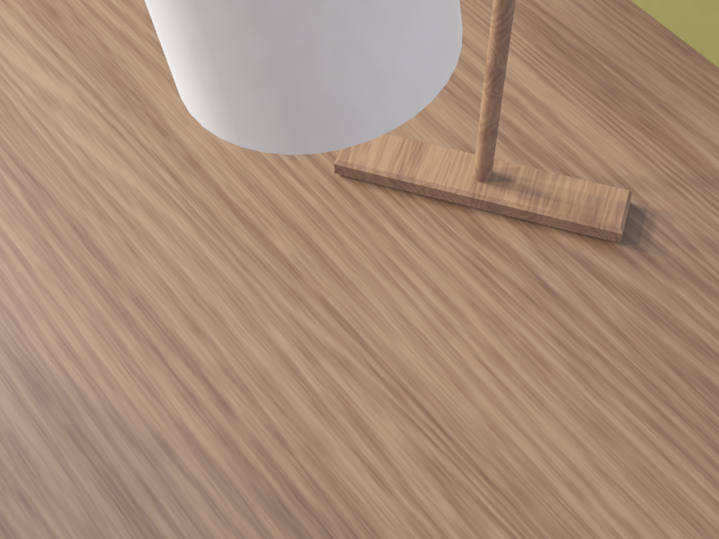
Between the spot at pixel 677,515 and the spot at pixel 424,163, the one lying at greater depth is the spot at pixel 424,163.
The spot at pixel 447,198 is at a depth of 65 cm.
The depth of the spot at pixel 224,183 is 66 cm.
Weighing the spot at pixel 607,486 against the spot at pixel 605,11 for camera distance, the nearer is the spot at pixel 607,486.
